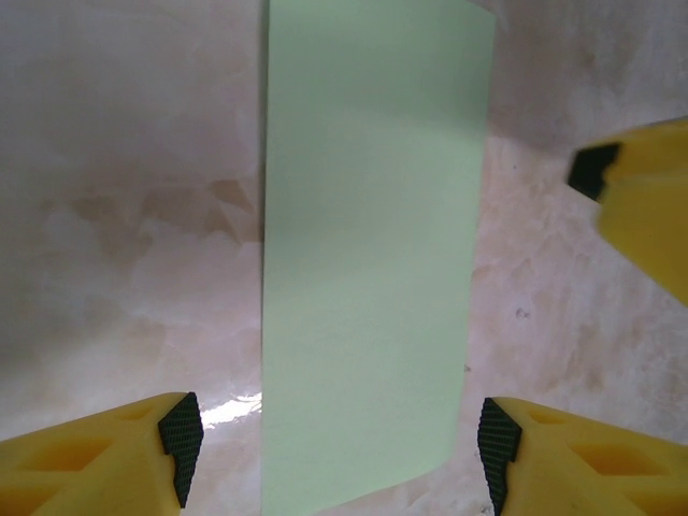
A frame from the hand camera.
Give the sideways, vertical and forward/back distances from the fingertips to the thin pale mint-green paper sheet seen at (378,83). [centimetres] Use a full sentence.
In the tool frame, the thin pale mint-green paper sheet is offset from the fingertips by 1.4 centimetres to the right, 6.3 centimetres up and 10.3 centimetres forward.
